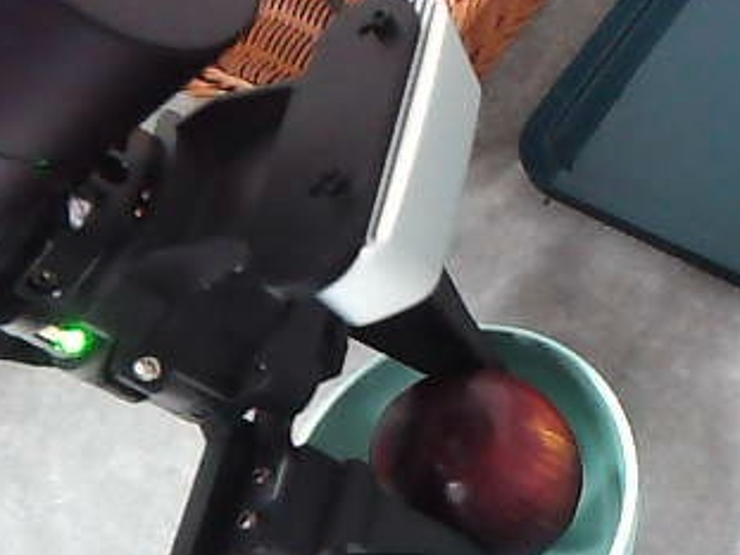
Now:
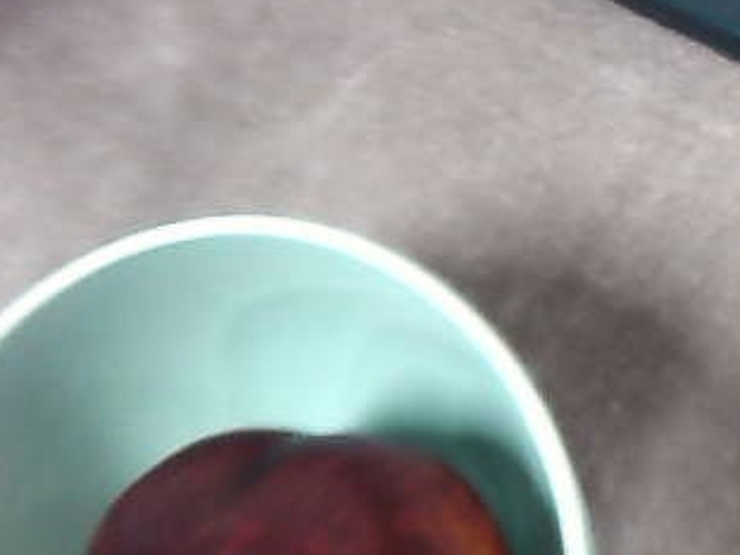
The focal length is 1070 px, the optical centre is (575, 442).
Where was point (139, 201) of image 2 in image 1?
hidden
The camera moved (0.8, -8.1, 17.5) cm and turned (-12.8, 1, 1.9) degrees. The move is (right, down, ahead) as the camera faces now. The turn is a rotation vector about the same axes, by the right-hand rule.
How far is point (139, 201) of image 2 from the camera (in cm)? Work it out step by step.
Match in image 1: hidden, so can't triangulate
Depth by eye ≈ 23.8 cm
